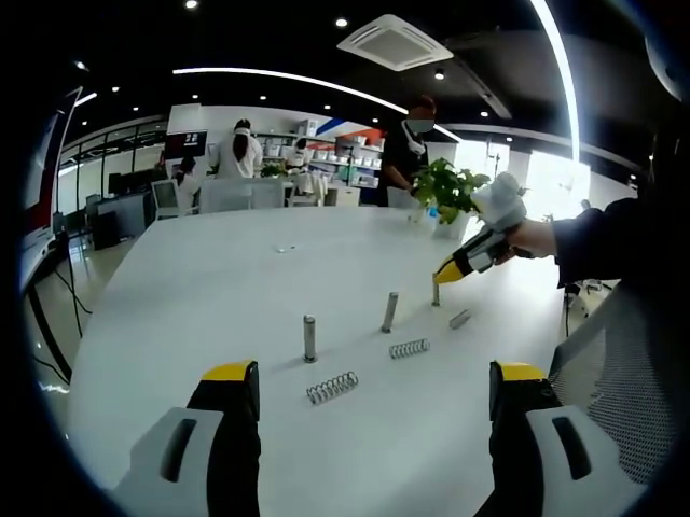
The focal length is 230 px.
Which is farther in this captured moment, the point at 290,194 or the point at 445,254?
the point at 290,194

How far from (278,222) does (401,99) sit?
4043 millimetres

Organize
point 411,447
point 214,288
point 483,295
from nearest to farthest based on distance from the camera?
point 411,447 → point 214,288 → point 483,295

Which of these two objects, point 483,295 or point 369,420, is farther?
point 483,295

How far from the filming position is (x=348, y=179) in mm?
3792

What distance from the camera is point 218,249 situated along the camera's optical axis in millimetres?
500

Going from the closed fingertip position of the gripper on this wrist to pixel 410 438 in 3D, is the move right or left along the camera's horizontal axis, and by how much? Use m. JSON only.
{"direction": "right", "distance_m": 0.038}

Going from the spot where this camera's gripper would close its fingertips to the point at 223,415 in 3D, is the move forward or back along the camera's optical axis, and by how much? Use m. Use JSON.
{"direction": "back", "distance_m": 0.061}

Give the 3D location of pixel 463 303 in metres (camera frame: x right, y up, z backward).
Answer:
(0.193, -0.073, -0.406)

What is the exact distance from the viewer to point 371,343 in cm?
27.9

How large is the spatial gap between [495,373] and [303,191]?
9.142 feet

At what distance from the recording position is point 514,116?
2.72 meters

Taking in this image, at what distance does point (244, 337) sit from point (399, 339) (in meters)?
0.20

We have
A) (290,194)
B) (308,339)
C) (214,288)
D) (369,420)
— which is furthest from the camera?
(290,194)

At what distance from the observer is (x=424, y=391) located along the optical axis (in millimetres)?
210

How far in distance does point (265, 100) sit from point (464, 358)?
184.33 inches

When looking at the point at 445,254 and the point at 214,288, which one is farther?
the point at 445,254

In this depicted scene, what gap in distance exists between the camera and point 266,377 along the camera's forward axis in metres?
0.20

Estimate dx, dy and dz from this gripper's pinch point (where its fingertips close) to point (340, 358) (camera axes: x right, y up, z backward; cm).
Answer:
(-3.0, -4.8, -13.0)

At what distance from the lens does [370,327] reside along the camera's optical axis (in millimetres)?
309

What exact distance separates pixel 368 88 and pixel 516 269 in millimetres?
4150

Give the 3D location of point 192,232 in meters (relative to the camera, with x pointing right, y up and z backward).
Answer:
(-0.577, 0.113, -0.605)

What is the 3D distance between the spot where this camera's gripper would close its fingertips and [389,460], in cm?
10.3

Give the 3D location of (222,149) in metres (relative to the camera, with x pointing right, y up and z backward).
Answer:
(-1.263, 1.048, -1.563)

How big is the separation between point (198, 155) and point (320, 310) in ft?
12.29

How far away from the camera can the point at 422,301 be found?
1.315 feet

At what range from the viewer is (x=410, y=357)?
262 millimetres
